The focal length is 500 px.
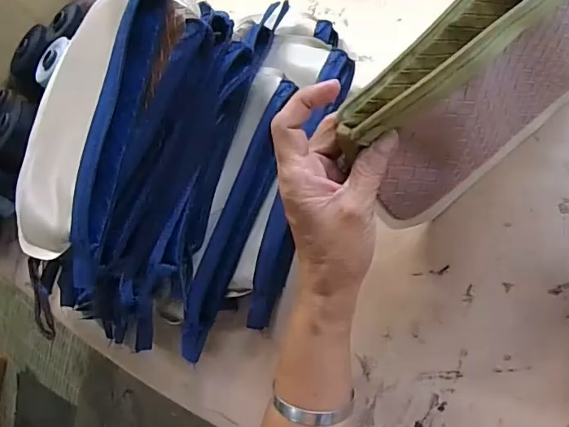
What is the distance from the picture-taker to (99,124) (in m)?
0.33

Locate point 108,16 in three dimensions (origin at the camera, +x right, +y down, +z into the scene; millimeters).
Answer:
(-153, -154, 371)

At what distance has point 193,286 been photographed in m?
0.37

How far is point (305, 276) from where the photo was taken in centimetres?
29.0

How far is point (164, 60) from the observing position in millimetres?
350

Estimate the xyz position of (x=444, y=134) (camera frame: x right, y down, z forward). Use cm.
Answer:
(9.2, -4.7, 28.0)

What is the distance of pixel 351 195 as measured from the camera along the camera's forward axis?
0.887ft

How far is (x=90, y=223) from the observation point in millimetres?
324

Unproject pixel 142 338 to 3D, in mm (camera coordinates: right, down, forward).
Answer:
(-123, 99, 396)

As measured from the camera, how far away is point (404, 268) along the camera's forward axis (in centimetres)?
34.8

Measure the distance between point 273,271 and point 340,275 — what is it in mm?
97

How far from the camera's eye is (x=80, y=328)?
0.52 meters

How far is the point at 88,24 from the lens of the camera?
38.3cm
